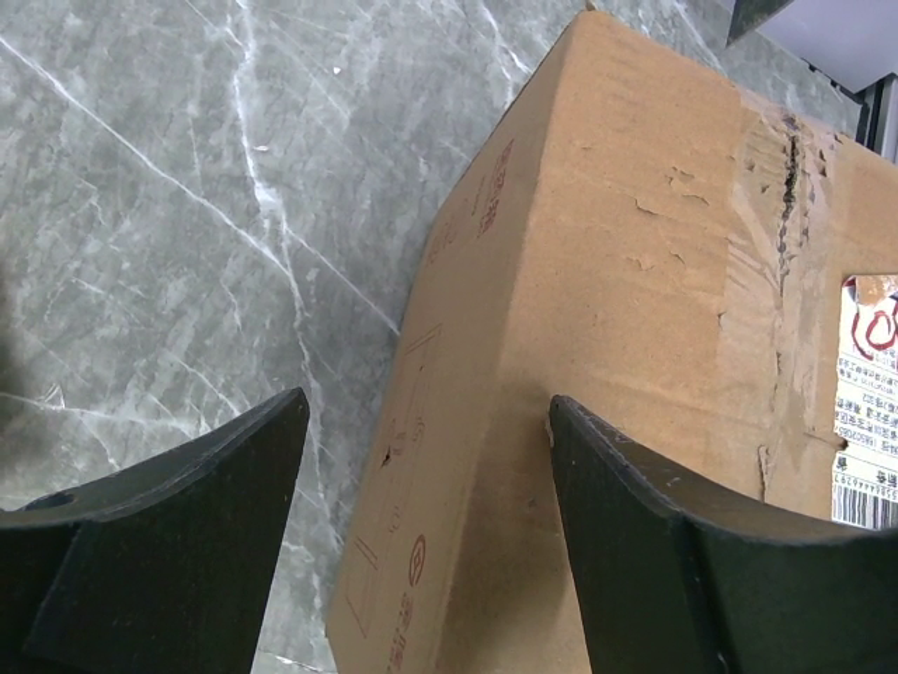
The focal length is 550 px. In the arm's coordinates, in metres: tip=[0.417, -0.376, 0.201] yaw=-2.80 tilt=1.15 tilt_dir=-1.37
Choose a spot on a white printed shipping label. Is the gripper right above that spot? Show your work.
White printed shipping label: pixel (865, 469)
Going straight down, the gripper lands at: (345, 442)
Offset right in the image ≈ 0.155 m
Offset up in the image ≈ -0.014 m
Image right, in the arm's axes = (cos(yaw), sin(yaw)) = (cos(-2.80), sin(-2.80)) = (-0.942, -0.335)
Image up, in the arm's axes = (-sin(yaw), cos(yaw)) = (0.335, -0.942)
Move = offset right × image right + offset up × image up = 0.155 × (-0.942, -0.335) + (-0.014) × (0.335, -0.942) = (-0.151, -0.039) m
Target = tip + move = (0.417, -0.376) + (-0.151, -0.039) = (0.266, -0.415) m
Length of the move = √((-0.151)² + (-0.039)²) = 0.156 m
Lined up (within 0.02 m)? 0.156 ≥ 0.02, so no
